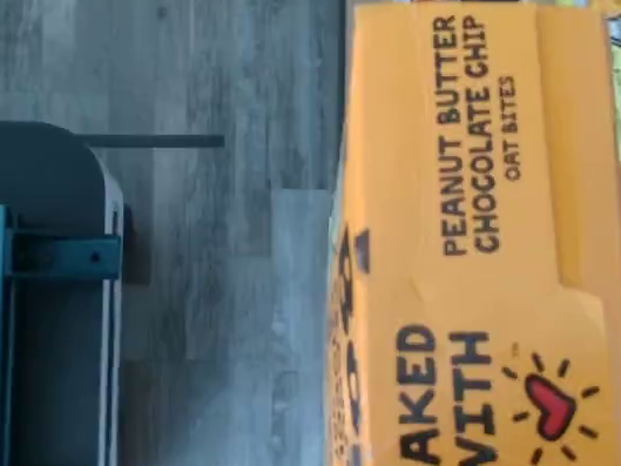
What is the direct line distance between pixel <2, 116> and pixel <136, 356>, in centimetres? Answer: About 40cm.
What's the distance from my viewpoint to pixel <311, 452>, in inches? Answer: About 39in.
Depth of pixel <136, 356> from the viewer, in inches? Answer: About 39in.
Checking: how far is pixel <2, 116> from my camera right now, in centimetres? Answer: About 103cm.
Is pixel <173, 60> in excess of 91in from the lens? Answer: Nope.
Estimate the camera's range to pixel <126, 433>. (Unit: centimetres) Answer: About 98cm.
